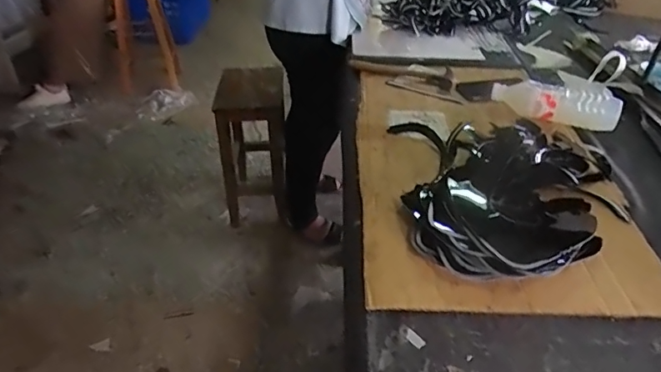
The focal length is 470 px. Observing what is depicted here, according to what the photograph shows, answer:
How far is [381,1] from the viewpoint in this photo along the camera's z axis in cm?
165.7

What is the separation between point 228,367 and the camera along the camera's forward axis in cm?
140.2

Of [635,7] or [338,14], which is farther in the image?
[635,7]

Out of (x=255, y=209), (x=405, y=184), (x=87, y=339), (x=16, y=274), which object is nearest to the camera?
(x=405, y=184)

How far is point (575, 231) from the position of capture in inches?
24.34

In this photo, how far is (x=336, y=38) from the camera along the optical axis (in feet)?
4.16

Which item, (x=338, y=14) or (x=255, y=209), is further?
(x=255, y=209)

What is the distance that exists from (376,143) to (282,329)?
0.87 metres

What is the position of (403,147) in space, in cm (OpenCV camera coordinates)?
(13.1, -7.0, 84.3)

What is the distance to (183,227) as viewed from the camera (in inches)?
75.82

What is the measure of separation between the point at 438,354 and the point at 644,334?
24.4 centimetres

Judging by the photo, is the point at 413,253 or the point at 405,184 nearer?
the point at 413,253

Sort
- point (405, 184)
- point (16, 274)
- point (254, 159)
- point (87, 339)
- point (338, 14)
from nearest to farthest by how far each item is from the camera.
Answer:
point (405, 184), point (338, 14), point (87, 339), point (16, 274), point (254, 159)

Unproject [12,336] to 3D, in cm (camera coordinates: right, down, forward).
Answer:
(-95.9, 45.4, 147.0)

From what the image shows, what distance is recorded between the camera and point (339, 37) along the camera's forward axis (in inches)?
50.18

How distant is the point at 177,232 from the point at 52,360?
2.003 ft

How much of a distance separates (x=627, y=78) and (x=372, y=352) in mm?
887

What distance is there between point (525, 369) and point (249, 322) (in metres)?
1.17

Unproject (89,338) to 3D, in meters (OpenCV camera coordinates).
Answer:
(-0.731, 0.462, 1.469)

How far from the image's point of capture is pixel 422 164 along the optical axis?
2.590 feet

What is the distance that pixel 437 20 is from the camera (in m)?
1.31

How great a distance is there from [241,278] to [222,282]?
67 millimetres

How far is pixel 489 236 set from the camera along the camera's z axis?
595mm
